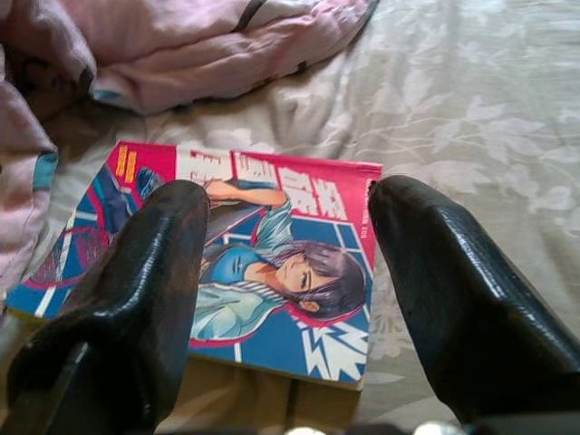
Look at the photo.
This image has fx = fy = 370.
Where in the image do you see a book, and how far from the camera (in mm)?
264,254, 224 millimeters
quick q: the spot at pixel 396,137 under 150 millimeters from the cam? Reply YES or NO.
NO.
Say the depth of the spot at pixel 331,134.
Approximately 296 millimeters.
